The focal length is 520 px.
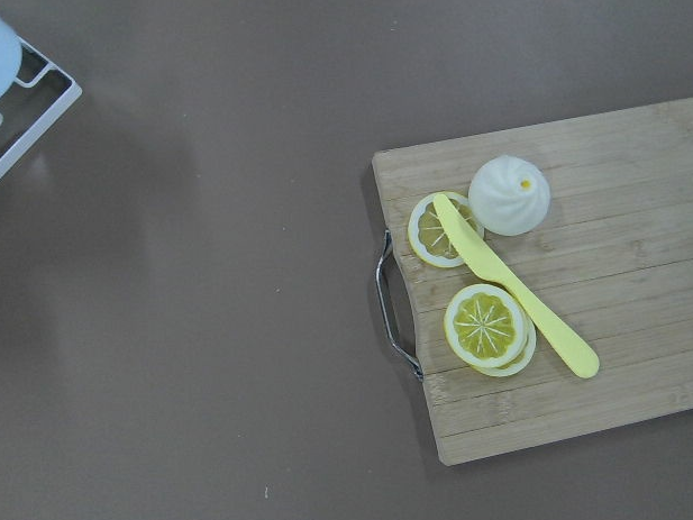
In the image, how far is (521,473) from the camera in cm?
38.3

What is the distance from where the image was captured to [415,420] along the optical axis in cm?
38.6

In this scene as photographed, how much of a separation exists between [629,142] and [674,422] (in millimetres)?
223

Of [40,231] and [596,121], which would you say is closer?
[40,231]

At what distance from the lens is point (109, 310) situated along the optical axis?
15.29 inches

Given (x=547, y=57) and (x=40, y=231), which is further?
(x=547, y=57)

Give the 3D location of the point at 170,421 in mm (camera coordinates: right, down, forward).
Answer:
(-127, 117, 376)

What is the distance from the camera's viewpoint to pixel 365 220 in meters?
0.413

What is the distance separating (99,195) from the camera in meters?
0.404

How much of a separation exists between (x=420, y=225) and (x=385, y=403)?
0.446ft

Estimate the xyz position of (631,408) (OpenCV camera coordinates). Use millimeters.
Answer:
(210, 109, 384)

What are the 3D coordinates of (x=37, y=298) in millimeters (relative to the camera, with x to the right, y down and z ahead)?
(-229, 28, 387)

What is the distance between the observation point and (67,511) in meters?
0.361

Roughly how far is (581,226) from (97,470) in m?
0.401

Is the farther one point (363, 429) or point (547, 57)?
point (547, 57)

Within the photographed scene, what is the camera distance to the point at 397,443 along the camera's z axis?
382 mm

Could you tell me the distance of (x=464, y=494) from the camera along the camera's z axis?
14.88 inches

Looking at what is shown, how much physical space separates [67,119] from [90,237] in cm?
9.9

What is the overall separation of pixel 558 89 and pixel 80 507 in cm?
49.1

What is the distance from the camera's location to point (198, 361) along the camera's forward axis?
0.385m

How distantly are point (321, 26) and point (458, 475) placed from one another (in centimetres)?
37.5
